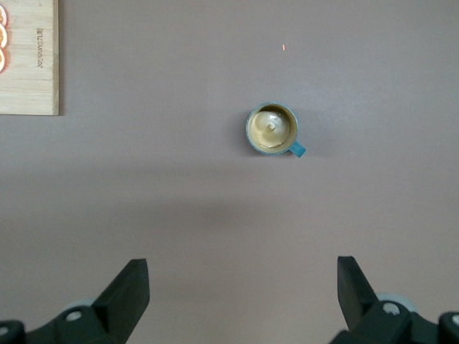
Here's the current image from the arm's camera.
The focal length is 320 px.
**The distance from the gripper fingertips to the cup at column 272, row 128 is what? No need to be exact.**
42 cm.

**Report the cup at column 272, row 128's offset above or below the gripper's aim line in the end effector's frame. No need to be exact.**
Up by 4 cm.

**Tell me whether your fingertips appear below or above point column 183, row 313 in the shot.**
Above.

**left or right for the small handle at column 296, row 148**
Right.

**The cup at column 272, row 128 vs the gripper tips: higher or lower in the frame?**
Higher.

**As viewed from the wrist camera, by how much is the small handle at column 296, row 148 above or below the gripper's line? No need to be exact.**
Up by 1 cm.

